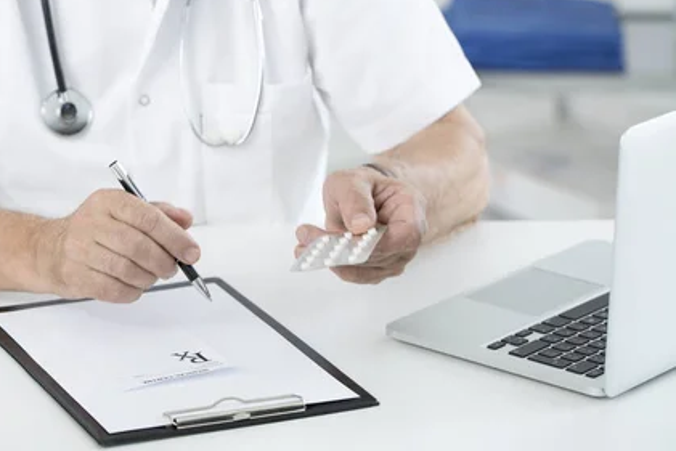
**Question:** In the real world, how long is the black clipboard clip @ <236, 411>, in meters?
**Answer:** Around 0.1m, longest side.

